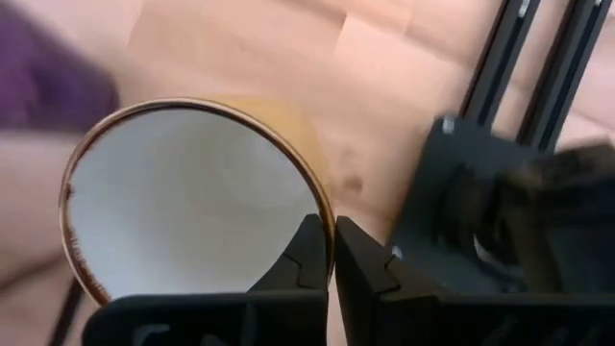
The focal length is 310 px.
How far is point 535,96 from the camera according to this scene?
26.5 cm

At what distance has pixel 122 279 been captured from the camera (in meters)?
0.121

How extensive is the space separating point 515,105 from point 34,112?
392mm

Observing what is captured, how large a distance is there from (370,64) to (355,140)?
64mm

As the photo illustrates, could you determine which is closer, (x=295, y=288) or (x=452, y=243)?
(x=295, y=288)

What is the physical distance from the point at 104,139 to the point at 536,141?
30.6 cm

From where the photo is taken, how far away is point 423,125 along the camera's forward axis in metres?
0.262

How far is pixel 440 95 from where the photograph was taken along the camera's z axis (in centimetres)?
26.3

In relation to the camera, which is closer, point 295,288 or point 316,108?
point 295,288

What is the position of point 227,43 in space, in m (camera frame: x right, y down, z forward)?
(-0.063, -0.105, 0.249)

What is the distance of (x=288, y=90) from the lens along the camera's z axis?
0.253 metres

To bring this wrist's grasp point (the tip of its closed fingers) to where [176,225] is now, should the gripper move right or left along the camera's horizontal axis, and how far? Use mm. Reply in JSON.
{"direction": "left", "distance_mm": 69}

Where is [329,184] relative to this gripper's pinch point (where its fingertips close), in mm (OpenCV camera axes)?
(8, -10, 147)

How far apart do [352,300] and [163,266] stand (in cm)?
8.7

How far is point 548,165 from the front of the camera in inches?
4.89

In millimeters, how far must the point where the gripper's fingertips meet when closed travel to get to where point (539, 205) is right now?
74

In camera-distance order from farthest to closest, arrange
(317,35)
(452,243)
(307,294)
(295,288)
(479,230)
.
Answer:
(317,35)
(452,243)
(479,230)
(295,288)
(307,294)

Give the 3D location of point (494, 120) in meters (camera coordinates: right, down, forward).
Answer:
(0.160, -0.046, 0.263)

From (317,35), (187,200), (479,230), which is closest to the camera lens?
(187,200)

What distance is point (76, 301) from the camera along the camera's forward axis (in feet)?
0.795

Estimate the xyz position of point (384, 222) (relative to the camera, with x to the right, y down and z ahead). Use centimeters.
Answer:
(6.6, 4.1, 26.2)

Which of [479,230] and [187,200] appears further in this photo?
[479,230]

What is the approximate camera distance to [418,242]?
233mm

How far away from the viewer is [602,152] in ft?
0.393

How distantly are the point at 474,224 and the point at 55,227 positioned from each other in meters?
0.303

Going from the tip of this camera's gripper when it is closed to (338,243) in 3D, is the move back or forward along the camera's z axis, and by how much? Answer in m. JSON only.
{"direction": "back", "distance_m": 0.020}

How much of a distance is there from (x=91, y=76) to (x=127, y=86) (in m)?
0.028
